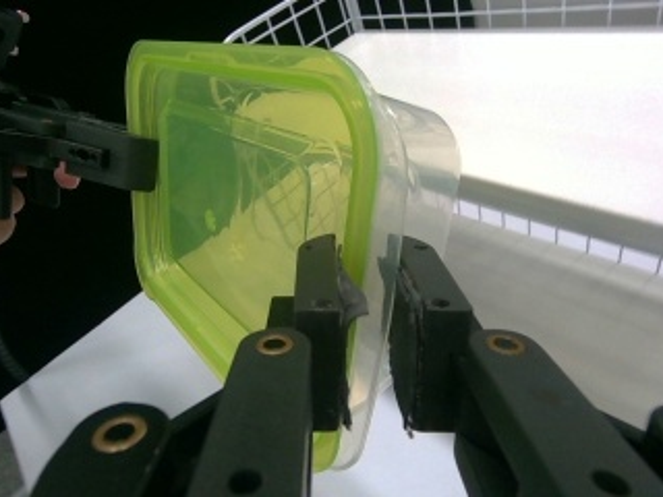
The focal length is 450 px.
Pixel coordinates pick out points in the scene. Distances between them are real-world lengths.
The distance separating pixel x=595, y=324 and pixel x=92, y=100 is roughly 1107 mm.
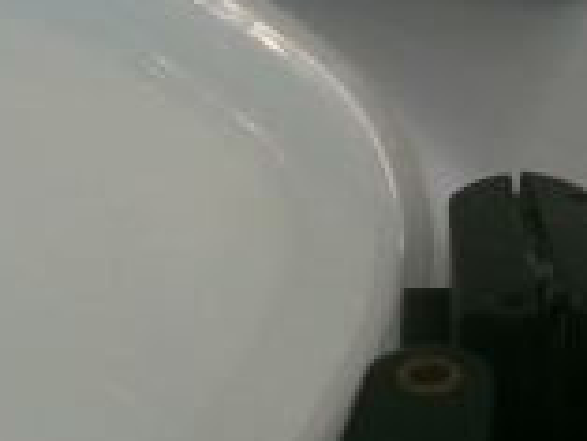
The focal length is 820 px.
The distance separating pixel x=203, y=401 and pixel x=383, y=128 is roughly 63 mm.
